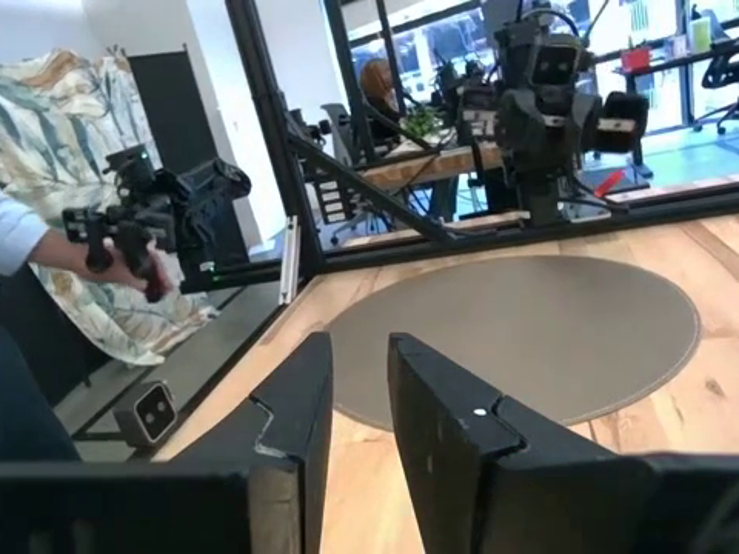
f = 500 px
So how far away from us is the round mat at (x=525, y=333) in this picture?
The distance from the camera to the round mat at (x=525, y=333) is 1.6 ft.
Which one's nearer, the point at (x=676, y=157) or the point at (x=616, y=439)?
Of the point at (x=676, y=157) and the point at (x=616, y=439), the lower depth value goes to the point at (x=616, y=439).
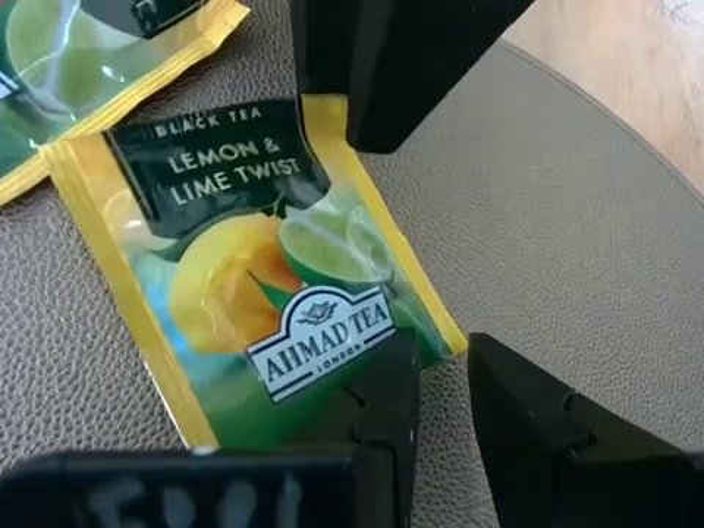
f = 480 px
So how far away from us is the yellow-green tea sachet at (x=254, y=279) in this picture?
The distance from the camera to the yellow-green tea sachet at (x=254, y=279) is 0.3 ft.
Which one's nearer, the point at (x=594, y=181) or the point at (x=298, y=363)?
Of the point at (x=594, y=181) and the point at (x=298, y=363), the lower depth value goes to the point at (x=298, y=363).
